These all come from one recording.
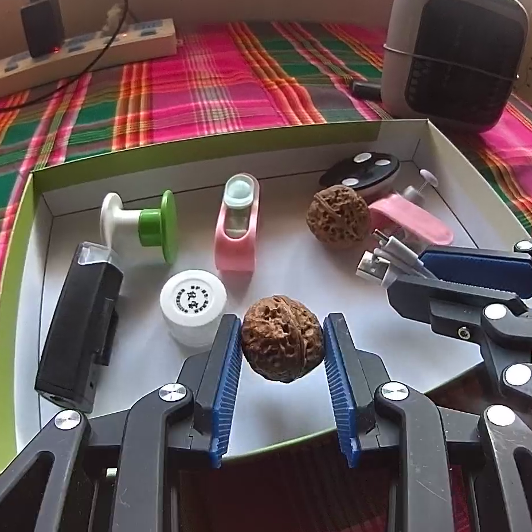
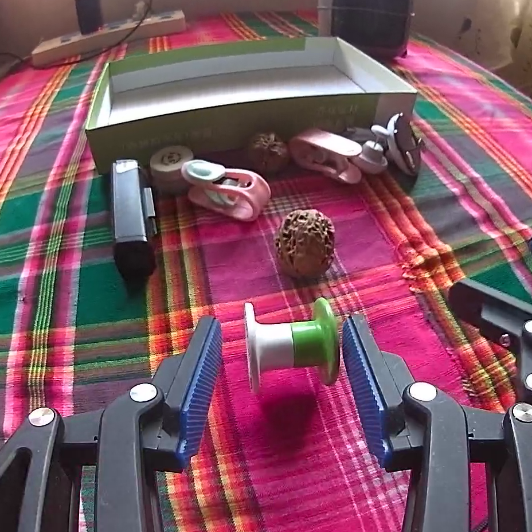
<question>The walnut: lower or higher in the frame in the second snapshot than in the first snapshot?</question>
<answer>higher</answer>
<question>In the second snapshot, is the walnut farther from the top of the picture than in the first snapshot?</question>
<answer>no</answer>
